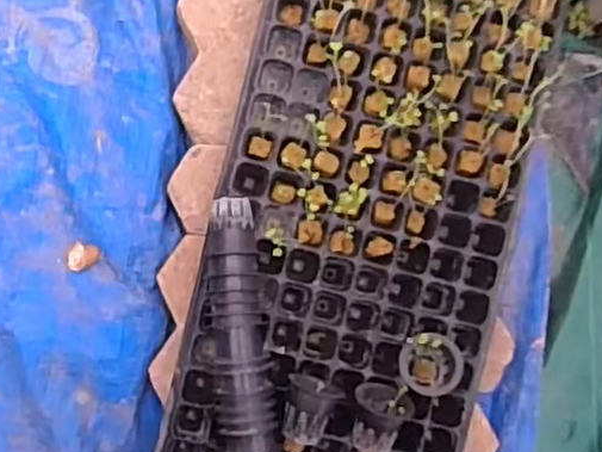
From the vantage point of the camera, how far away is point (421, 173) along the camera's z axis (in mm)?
741

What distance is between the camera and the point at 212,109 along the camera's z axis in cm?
77.5

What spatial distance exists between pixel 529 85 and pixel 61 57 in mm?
455

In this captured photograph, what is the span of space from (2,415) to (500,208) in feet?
1.777

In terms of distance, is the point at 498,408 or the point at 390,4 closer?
the point at 390,4

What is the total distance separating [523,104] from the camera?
75.6cm

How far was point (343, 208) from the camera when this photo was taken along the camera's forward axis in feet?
2.361

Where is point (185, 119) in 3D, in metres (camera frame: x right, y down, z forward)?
(-0.114, -0.105, 0.777)

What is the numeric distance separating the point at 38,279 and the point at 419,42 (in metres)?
0.434

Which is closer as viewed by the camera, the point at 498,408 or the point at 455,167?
the point at 455,167

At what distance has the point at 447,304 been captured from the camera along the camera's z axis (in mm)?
757

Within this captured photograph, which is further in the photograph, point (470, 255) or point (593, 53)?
point (593, 53)

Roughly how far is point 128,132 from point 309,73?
0.188m

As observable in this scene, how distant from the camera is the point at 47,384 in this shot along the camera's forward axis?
76.1cm

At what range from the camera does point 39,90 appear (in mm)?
760

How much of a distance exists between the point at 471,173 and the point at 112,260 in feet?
1.171

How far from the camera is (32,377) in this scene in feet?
2.482

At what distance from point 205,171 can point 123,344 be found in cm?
19.1

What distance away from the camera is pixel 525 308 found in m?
0.858

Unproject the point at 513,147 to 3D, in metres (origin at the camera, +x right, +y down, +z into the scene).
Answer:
(0.197, -0.073, 0.754)

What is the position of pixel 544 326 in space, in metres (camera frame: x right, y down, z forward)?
(0.250, 0.104, 0.840)
